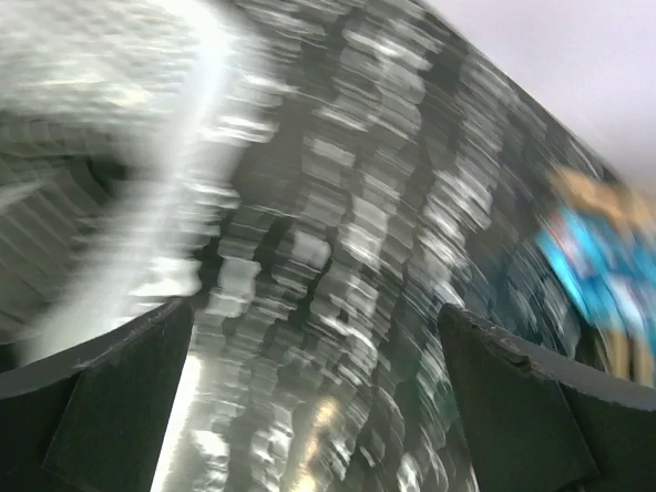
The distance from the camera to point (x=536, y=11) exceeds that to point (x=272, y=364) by 4.4 in.
